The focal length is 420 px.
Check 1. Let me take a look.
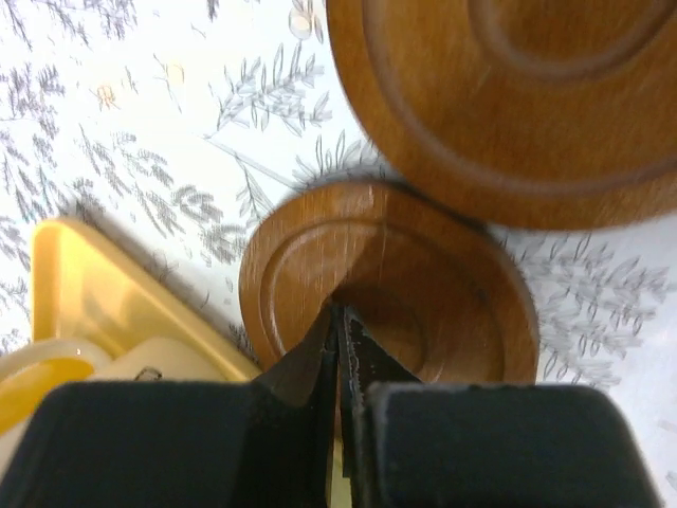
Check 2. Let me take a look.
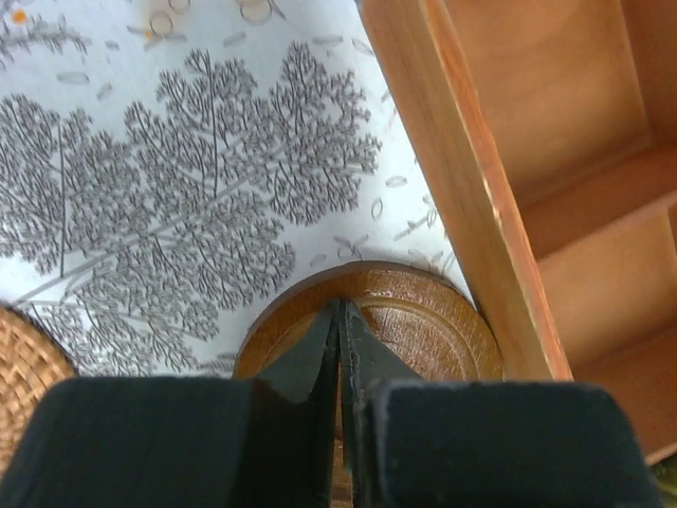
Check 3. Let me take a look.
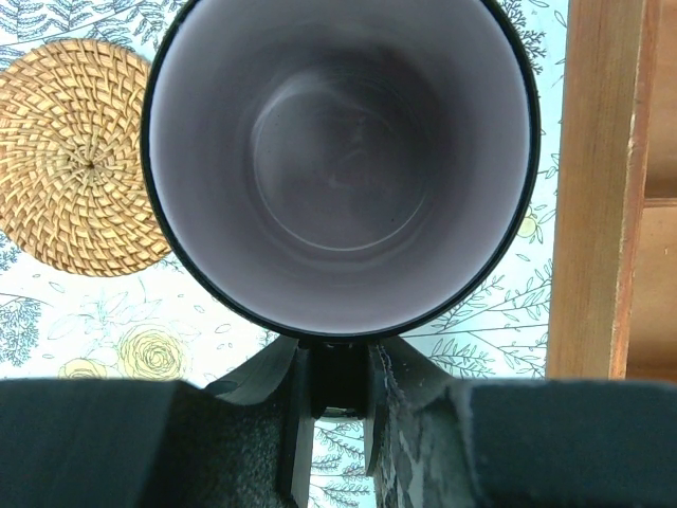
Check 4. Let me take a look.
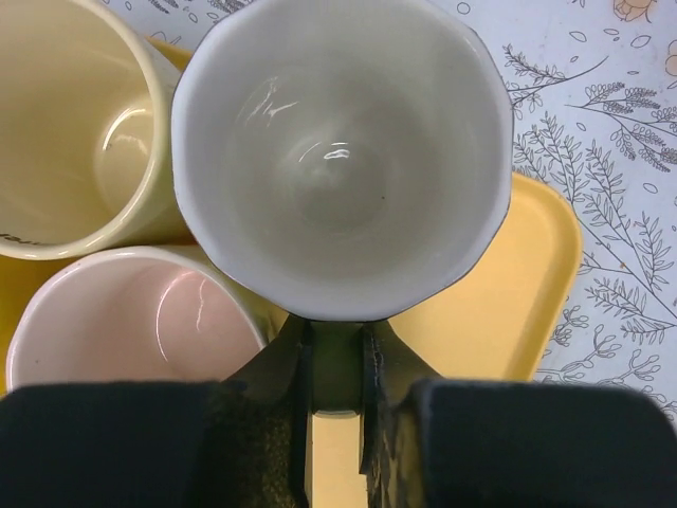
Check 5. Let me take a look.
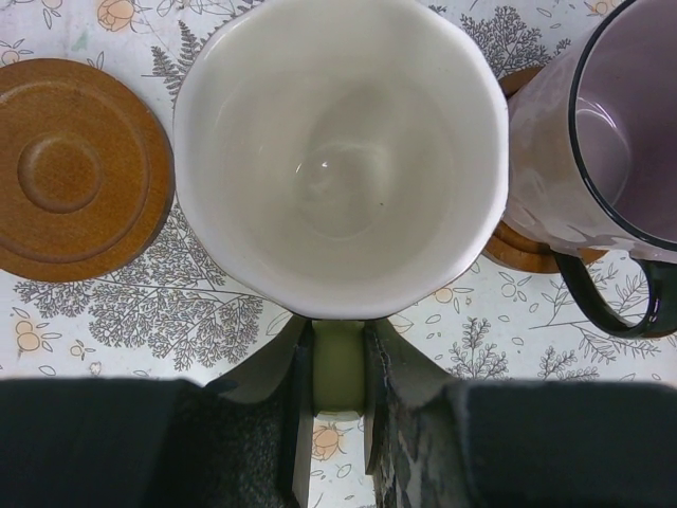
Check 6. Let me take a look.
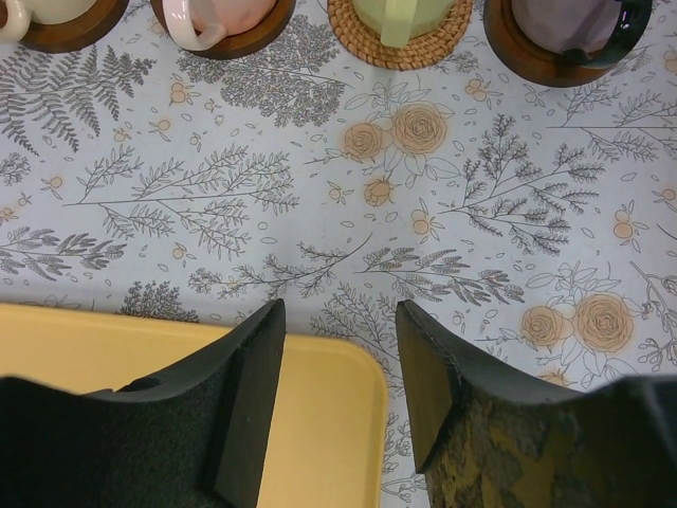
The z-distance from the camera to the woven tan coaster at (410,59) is 298 mm.
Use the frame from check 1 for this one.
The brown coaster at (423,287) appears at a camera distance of 129 mm.
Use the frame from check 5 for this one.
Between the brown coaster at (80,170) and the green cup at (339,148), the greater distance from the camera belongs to the brown coaster.
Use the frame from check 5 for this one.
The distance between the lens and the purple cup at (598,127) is 216 mm.
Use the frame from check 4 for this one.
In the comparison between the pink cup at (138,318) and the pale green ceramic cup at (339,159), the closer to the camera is the pale green ceramic cup.
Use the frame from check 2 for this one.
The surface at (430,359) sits 155 mm from the camera.
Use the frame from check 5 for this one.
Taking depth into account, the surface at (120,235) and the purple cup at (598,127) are 253 mm apart.
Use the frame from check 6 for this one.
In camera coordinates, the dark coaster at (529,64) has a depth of 290 mm.
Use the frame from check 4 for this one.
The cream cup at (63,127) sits 178 mm from the camera.
